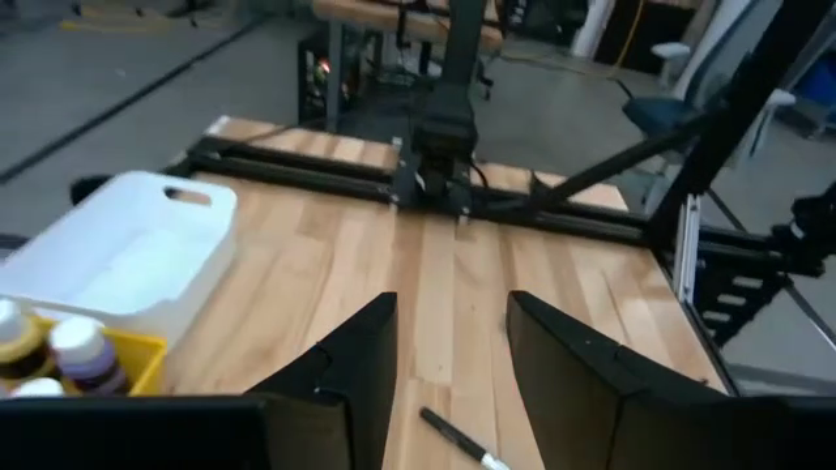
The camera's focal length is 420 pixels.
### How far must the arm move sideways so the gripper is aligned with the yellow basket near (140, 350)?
248 mm to the left

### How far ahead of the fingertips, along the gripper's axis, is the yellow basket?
204 mm

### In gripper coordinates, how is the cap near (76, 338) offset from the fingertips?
253 mm to the left, 111 mm down and 155 mm forward

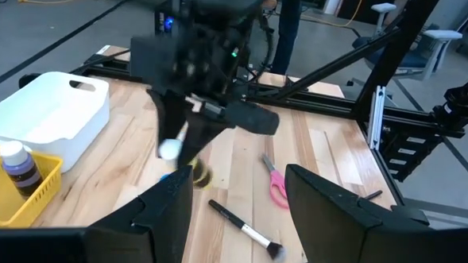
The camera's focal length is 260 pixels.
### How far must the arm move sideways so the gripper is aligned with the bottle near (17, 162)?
279 mm to the left

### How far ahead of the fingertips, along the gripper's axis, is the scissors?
317 mm

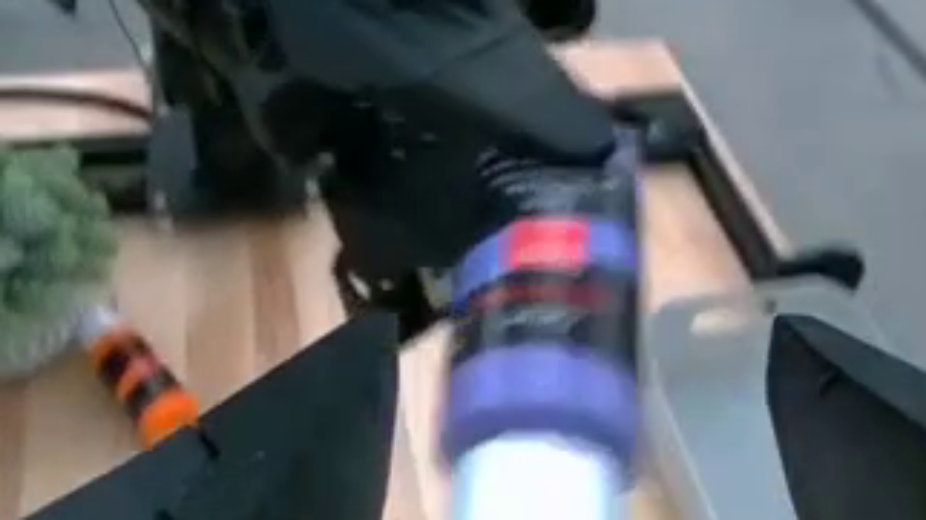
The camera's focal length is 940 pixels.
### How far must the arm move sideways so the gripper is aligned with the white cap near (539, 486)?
5 mm to the left

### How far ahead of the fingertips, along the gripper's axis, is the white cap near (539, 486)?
16 mm

